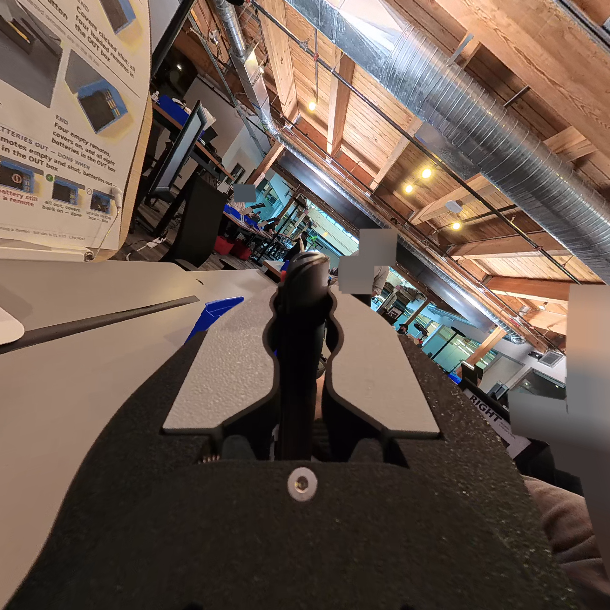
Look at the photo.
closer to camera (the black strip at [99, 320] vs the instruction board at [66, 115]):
the instruction board
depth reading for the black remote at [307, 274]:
10.8 cm
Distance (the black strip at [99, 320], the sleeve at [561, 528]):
71.4 cm
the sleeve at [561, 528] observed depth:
32.1 cm
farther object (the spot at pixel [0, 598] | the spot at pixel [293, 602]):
the spot at pixel [0, 598]
